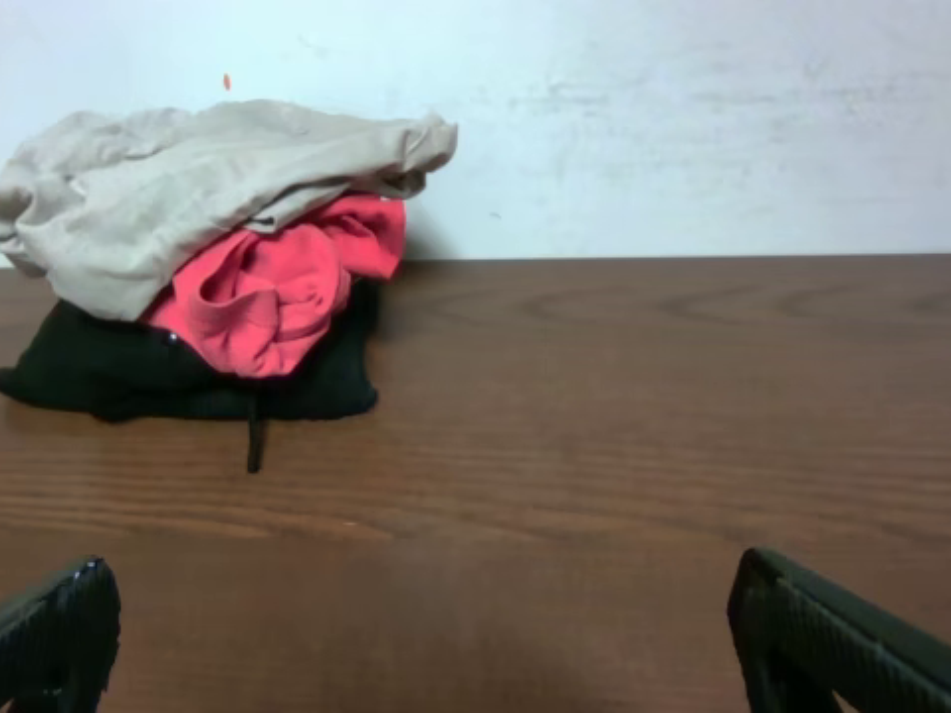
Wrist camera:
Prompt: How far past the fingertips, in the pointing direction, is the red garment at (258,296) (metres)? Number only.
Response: 0.253

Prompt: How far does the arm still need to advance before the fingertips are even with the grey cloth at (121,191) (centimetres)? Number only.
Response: 28.6

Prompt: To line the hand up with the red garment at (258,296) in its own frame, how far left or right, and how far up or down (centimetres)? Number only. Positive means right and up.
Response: -8.2, -5.0

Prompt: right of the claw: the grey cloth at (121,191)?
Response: No.

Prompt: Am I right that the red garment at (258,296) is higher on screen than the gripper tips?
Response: Yes.

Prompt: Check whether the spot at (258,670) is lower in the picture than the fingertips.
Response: Yes.

